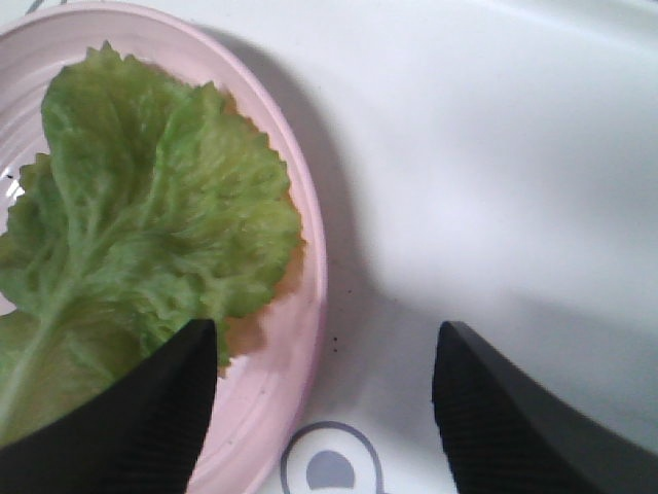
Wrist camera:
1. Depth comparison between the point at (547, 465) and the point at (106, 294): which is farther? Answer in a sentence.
The point at (106, 294) is further.
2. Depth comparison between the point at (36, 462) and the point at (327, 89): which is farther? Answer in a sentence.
The point at (327, 89) is further.
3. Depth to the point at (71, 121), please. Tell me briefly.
174 mm or so.
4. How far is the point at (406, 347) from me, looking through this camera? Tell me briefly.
About 173 mm.
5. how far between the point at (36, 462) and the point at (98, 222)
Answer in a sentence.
The distance is about 124 mm.
